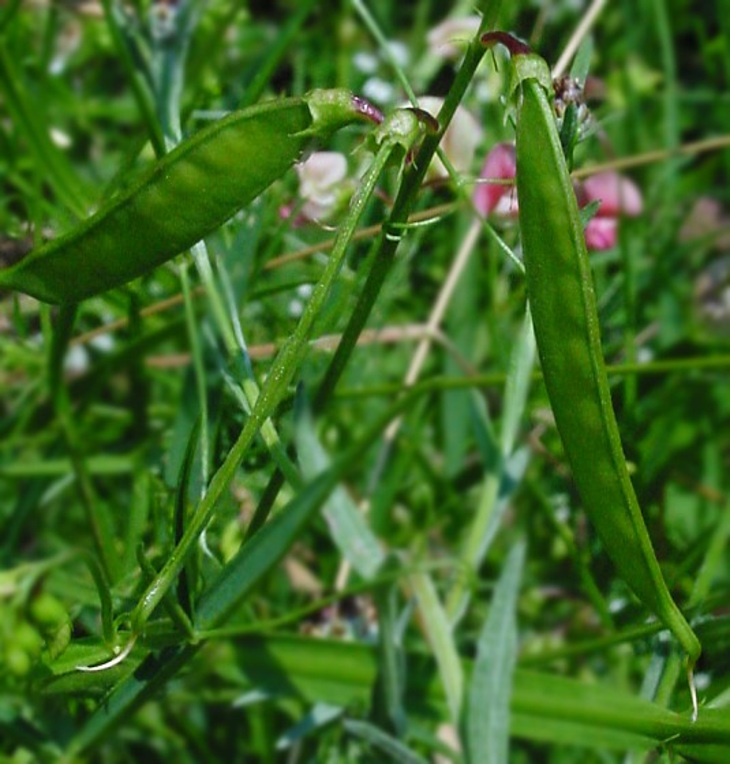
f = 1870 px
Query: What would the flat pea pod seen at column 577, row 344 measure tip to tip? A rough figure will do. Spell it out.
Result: Sixty-four millimetres.
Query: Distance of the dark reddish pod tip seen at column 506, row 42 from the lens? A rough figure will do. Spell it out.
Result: One hundred eighty-seven millimetres.
